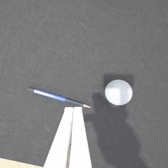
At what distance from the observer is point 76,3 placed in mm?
225

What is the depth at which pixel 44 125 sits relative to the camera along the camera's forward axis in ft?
0.705

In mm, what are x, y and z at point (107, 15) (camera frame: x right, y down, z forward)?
(59, -172, 236)

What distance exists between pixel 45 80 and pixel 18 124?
0.116 metres

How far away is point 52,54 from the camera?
0.218 m

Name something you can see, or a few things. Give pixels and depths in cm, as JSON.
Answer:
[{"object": "ball", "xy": [118, 92], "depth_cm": 18.3}, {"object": "pencil", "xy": [57, 97], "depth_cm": 21.1}]

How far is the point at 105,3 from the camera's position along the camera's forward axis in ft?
0.773

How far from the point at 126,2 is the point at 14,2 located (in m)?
0.267

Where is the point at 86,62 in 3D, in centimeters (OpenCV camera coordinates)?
(0.5, -5.2, 22.9)

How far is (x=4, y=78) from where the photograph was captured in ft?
0.666

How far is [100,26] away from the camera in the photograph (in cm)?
23.3

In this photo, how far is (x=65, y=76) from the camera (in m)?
0.222

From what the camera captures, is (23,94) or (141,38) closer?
(23,94)

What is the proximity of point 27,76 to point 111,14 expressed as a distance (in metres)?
0.254

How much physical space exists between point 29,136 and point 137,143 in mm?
268

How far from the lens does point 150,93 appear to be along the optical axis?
253 millimetres

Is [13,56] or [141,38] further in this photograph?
[141,38]
